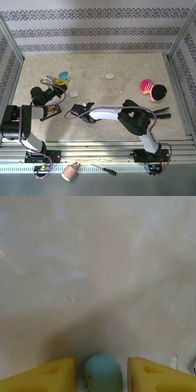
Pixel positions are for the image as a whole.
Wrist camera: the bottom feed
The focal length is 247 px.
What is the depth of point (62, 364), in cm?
8.3
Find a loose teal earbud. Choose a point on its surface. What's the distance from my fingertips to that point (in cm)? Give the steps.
Where the fingertips would meet: at (102, 369), depth ~ 9.3 cm
Loose teal earbud: at (102, 381), depth ~ 8.7 cm
Ahead = object depth - fingertip depth = 8.7 - 9.3 = -0.6 cm
Right of the fingertips ~ 0.0 cm
Down from the fingertips ~ 0.2 cm
Distance = sqrt(ahead**2 + right**2 + down**2) = sqrt((-0.6)**2 + 0.0**2 + 0.2**2) = 0.6 cm
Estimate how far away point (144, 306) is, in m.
0.105
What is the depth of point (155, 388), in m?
0.068
